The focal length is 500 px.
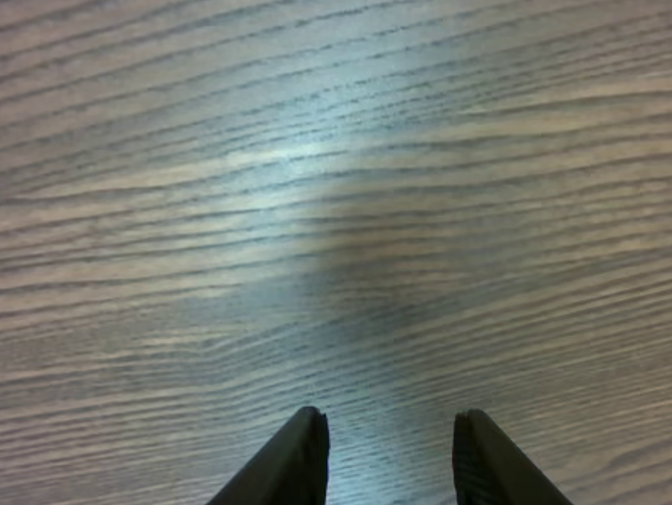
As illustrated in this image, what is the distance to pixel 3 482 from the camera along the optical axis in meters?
0.229

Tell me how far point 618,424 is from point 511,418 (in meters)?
0.051

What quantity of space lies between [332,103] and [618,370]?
0.170 m

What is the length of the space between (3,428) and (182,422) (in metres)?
0.074

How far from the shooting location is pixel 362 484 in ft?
0.732

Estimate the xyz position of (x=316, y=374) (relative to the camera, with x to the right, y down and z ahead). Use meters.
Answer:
(-0.008, 0.052, 0.216)

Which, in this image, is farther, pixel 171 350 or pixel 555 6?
pixel 171 350

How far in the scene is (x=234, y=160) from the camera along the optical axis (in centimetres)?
20.4

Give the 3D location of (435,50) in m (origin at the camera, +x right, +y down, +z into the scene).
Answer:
(0.040, -0.080, 0.194)

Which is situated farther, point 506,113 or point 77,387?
point 77,387

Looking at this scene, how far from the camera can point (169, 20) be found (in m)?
0.197

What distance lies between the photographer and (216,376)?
21.8cm

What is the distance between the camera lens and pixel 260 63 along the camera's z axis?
0.650ft

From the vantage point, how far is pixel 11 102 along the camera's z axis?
204mm

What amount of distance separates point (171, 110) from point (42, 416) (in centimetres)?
14.0

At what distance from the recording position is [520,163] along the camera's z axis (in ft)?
0.654

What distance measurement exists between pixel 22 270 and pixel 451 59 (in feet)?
0.630

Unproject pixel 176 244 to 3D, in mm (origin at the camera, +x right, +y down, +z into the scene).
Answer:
(-64, -3, 210)

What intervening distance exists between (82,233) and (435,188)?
0.472 feet

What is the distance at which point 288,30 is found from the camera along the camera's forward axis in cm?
19.6

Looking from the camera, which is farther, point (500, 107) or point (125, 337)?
point (125, 337)
